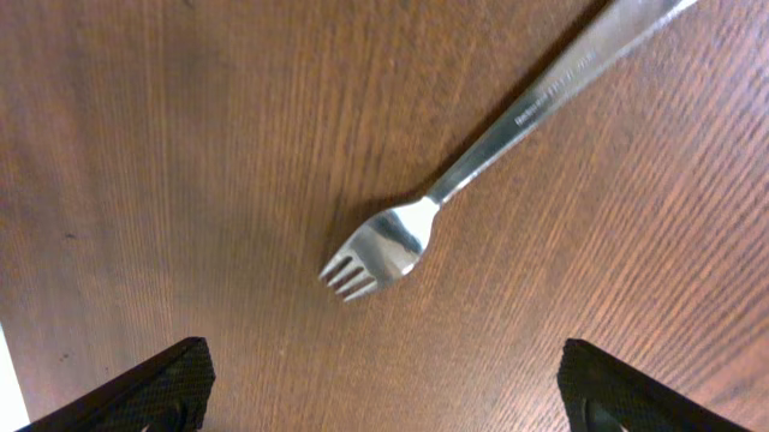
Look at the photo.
In a Cartesian frame with y pointing up over the image, would subtracting the y of the utensil located at (380, 252) from the y of the shiny metal handle located at (631, 18) give a negative or positive number?
=> Positive.
Counting objects from the left edge of the photo, would the utensil located at (380, 252) be counted before the shiny metal handle located at (631, 18)?
=> Yes.
Cutting a strip off one side of this photo to lose the shiny metal handle located at (631, 18) but keep the utensil located at (380, 252), which side should I cut, right or left?
=> Right.
